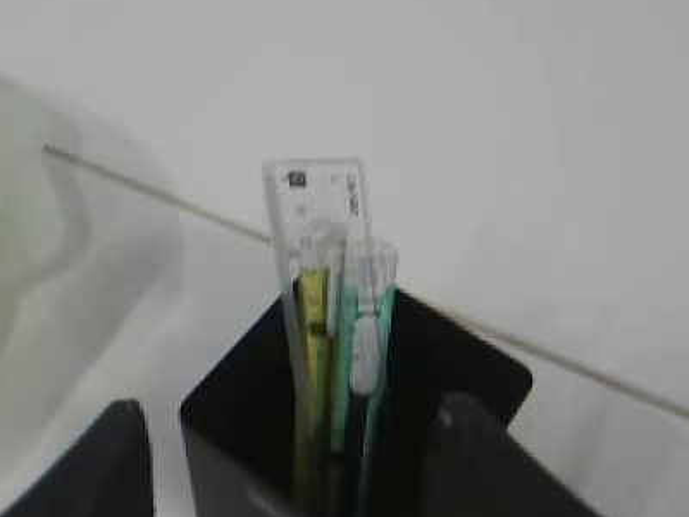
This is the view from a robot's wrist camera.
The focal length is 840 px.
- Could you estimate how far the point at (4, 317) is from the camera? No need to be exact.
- roughly 0.35 meters
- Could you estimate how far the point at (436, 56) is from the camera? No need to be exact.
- roughly 0.47 meters
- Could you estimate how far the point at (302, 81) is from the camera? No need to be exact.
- roughly 0.45 meters
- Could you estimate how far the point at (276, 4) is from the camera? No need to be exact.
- roughly 0.49 meters
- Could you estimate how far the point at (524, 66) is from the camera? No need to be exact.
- roughly 0.47 meters
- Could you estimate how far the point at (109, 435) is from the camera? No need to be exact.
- roughly 0.10 meters
